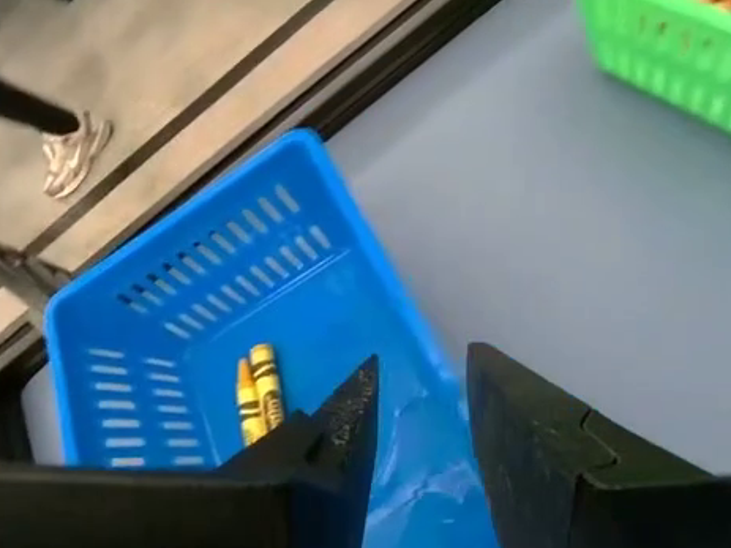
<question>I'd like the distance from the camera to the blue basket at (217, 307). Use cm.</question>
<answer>20.7 cm.</answer>
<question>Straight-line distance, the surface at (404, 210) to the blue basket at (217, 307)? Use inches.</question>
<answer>3.4 in.</answer>
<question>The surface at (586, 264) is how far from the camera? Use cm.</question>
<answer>17.8 cm.</answer>
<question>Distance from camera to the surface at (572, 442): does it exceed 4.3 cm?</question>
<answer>Yes.</answer>
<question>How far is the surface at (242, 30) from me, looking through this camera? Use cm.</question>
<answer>157.7 cm.</answer>
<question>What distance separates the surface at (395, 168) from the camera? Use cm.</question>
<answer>22.1 cm.</answer>
